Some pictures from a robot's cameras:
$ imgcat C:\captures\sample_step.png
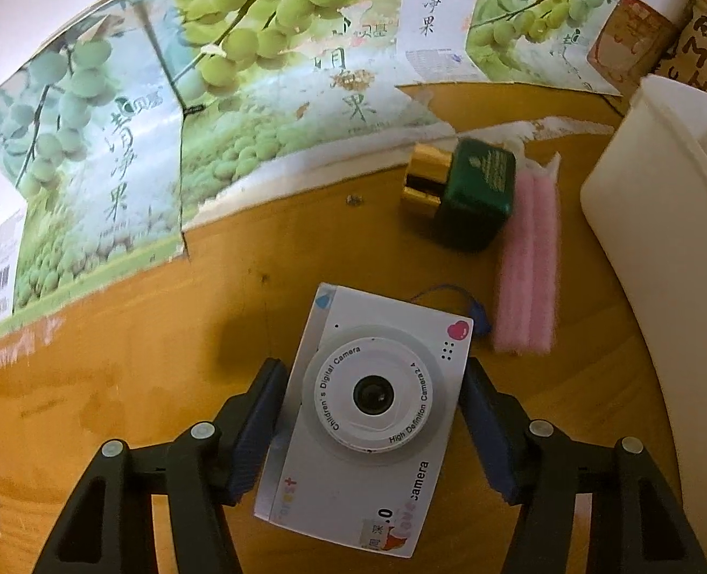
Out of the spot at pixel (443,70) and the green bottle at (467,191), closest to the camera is the green bottle at (467,191).
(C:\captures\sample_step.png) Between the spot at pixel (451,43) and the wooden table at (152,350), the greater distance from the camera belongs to the spot at pixel (451,43).
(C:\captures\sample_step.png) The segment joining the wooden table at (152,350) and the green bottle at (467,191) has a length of 5.8 inches.
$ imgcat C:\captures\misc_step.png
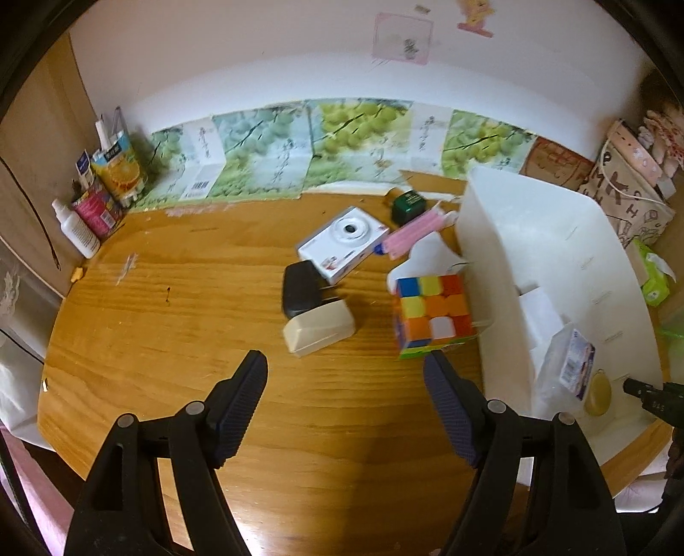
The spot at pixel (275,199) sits 13.4 inches from the camera.
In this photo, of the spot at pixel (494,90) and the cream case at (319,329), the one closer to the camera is the cream case at (319,329).
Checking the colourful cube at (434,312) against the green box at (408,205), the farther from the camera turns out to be the green box.
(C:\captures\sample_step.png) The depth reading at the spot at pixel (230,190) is 6.0 inches.
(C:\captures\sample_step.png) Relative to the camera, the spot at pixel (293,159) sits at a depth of 6.2 inches.
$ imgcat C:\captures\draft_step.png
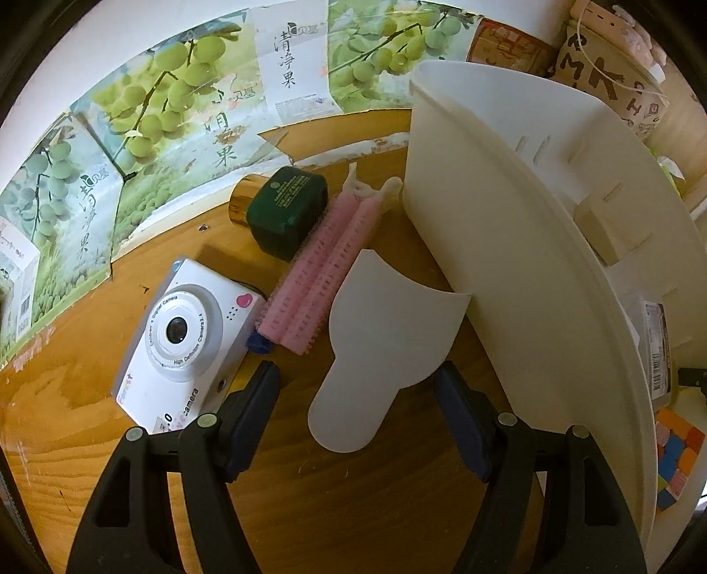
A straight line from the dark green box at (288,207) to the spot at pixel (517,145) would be 7.0 inches long.
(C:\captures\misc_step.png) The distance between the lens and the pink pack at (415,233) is 10.8 inches.
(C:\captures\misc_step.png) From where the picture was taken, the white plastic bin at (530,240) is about 11.8 inches away.
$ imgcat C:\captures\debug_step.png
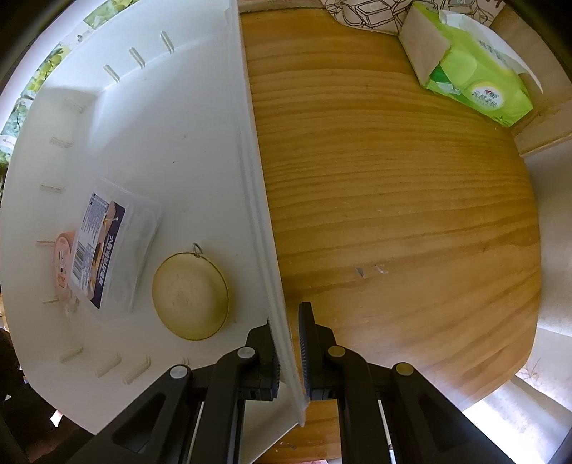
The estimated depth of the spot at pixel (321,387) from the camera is 2.6 inches.
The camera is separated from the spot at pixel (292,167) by 5.7 inches.
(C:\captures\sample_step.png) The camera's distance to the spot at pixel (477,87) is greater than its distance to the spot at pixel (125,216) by 1.4 inches.
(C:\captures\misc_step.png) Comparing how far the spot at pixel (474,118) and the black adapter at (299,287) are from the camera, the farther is the spot at pixel (474,118).
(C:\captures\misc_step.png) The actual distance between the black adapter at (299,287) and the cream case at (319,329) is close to 2.2 inches.
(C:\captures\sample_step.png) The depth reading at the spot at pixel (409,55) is 7.6 inches.
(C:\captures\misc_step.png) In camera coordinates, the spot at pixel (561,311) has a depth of 9.6 inches.
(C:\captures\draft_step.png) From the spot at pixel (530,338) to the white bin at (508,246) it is 1.4 inches.
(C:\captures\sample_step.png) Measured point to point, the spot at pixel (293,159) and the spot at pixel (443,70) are 5.2 inches apart.
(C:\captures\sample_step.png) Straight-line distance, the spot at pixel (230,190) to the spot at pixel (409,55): 6.3 inches.
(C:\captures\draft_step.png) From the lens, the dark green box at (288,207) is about 4.3 inches away.
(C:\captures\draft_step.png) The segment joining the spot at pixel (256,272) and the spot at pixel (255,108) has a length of 6.4 inches.
